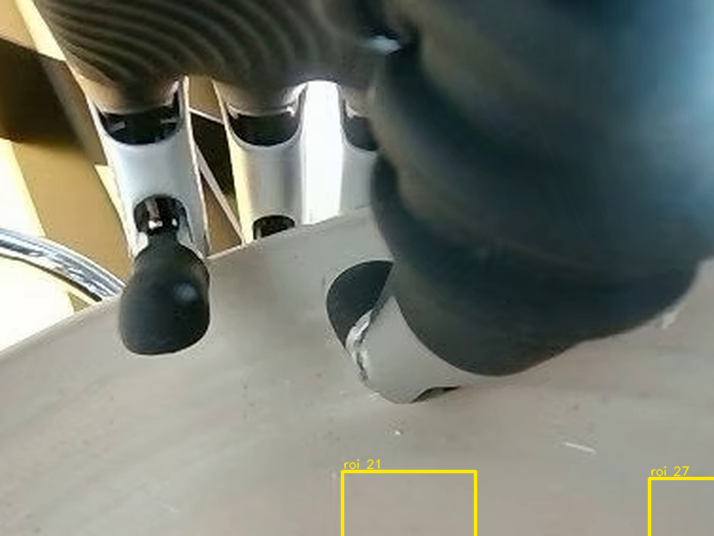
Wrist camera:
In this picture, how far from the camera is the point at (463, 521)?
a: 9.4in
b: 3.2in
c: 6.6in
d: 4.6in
d
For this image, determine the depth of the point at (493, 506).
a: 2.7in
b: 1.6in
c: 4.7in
c
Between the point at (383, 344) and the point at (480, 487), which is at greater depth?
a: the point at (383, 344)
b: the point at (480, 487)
b
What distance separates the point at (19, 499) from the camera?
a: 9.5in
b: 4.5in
b
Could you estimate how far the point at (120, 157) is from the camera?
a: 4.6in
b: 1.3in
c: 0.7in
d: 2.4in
a
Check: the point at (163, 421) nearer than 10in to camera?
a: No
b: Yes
b
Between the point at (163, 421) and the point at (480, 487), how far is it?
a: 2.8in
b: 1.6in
a
